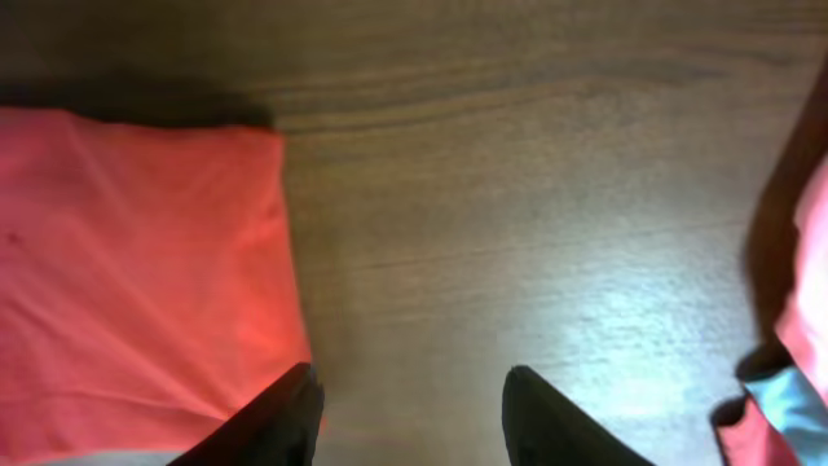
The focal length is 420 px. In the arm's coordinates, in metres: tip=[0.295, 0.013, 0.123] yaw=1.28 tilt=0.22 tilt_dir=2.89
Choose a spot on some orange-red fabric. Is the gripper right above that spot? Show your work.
Orange-red fabric: pixel (153, 332)
Where the gripper would land: (413, 245)
Offset right in the picture ≈ -0.131 m
Offset up in the picture ≈ -0.040 m
Picture right, in the arm's axes = (cos(yaw), sin(yaw)) = (cos(1.28), sin(1.28)) = (0.287, 0.958)
Picture up, in the arm's axes = (-sin(yaw), cos(yaw)) = (-0.958, 0.287)
Move = offset right × picture right + offset up × picture up = -0.131 × (0.287, 0.958) + (-0.040) × (-0.958, 0.287) = (0.001, -0.137) m
Target = tip + move = (0.295, 0.013) + (0.001, -0.137) = (0.296, -0.124) m
Distance to move = √(0.001² + (-0.137)²) = 0.137 m
Lined up (within 0.02 m)? 0.137 ≥ 0.02, so no
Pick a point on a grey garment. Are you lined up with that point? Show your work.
Grey garment: pixel (785, 396)
Where the gripper would land: (413, 245)
Offset right in the picture ≈ 0.204 m
Offset up in the picture ≈ -0.080 m
Picture right, in the arm's axes = (cos(yaw), sin(yaw)) = (cos(1.28), sin(1.28)) = (0.287, 0.958)
Picture up, in the arm's axes = (-sin(yaw), cos(yaw)) = (-0.958, 0.287)
Move = offset right × picture right + offset up × picture up = 0.204 × (0.287, 0.958) + (-0.080) × (-0.958, 0.287) = (0.135, 0.172) m
Target = tip + move = (0.295, 0.013) + (0.135, 0.172) = (0.430, 0.185) m
Distance to move = √(0.135² + 0.172²) = 0.219 m
Lined up (within 0.02 m)? 0.219 ≥ 0.02, so no
